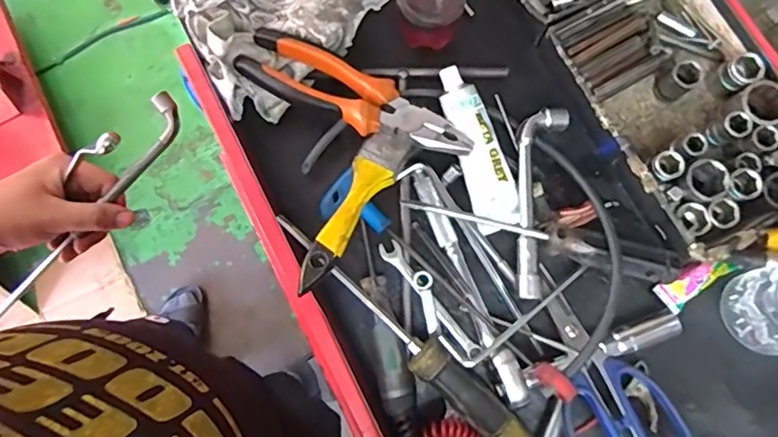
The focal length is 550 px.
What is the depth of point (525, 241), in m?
0.428
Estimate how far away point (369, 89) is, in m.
0.427
